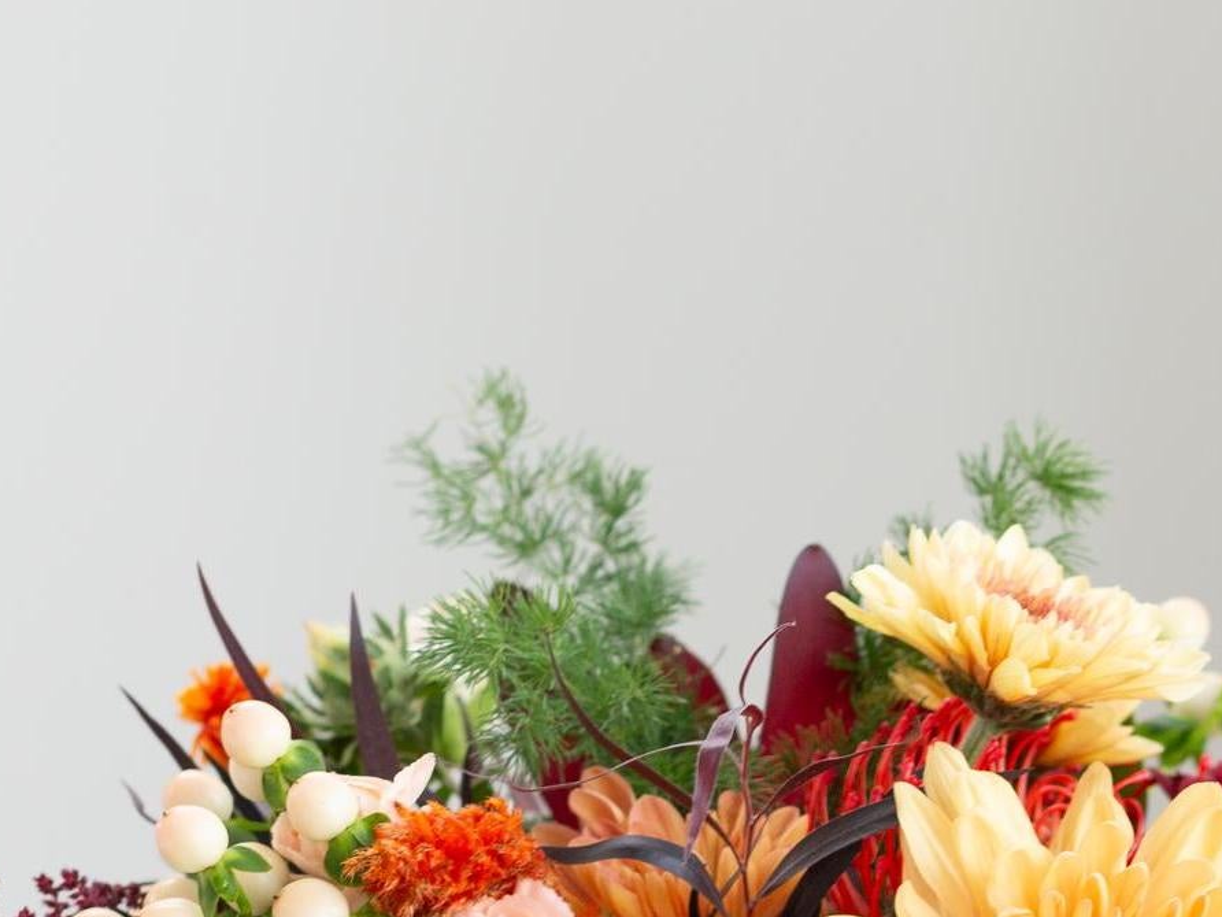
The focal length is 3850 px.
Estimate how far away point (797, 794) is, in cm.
79.2
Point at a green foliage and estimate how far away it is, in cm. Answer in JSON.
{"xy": [548, 587], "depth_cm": 81.4}
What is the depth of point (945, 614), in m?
0.755
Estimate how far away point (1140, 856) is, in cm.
71.7
